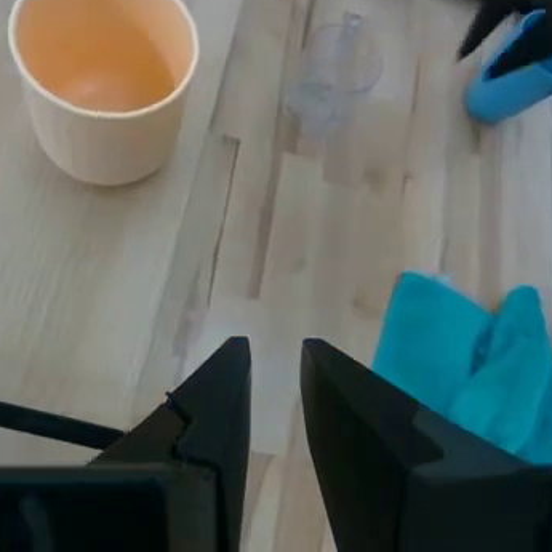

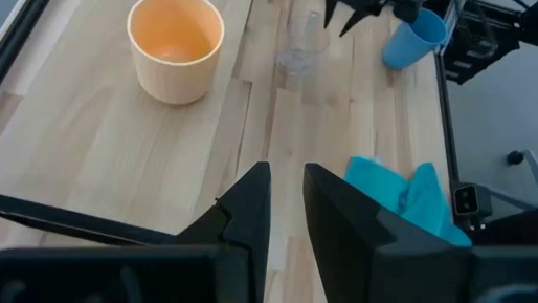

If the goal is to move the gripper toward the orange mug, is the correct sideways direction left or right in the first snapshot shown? Left
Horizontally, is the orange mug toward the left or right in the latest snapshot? Left
